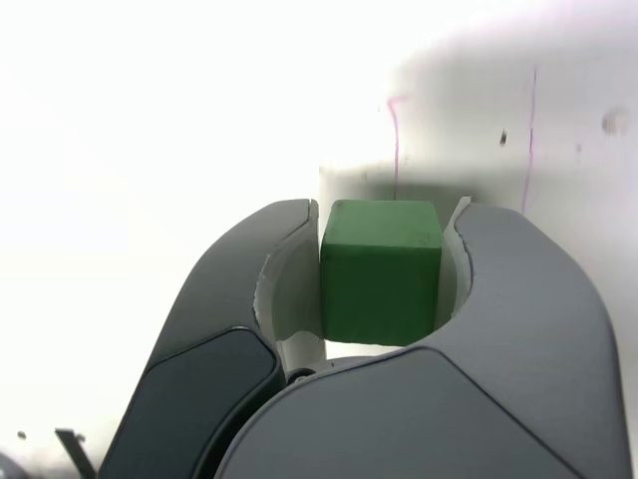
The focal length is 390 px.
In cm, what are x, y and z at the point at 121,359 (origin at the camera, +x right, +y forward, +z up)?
(-14.6, 29.0, -9.0)

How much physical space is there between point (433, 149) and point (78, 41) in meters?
0.186

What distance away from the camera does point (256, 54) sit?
0.182m

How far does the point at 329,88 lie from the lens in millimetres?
183

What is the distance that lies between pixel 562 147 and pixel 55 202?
0.927 feet

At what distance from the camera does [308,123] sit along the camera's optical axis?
192 millimetres

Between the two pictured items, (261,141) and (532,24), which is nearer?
(532,24)

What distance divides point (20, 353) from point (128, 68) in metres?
0.253

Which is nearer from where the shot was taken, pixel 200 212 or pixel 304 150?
pixel 304 150

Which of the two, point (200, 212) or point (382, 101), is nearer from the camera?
point (382, 101)

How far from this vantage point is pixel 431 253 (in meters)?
0.114

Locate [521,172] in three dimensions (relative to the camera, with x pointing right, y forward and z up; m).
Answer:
(0.098, 0.184, 0.032)

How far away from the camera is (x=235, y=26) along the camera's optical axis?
7.03 inches

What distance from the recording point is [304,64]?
18.1 cm

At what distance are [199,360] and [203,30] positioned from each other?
0.167m

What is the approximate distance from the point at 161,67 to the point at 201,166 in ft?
0.170

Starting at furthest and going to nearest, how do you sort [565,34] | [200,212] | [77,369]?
[77,369] → [200,212] → [565,34]

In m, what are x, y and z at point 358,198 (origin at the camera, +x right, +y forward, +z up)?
(0.022, 0.204, 0.022)

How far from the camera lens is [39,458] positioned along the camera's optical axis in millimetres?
367

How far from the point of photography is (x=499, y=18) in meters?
0.160

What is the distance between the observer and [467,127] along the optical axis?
18.0cm

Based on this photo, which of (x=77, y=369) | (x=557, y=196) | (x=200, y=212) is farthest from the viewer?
(x=77, y=369)

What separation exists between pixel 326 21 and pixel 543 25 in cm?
9.0
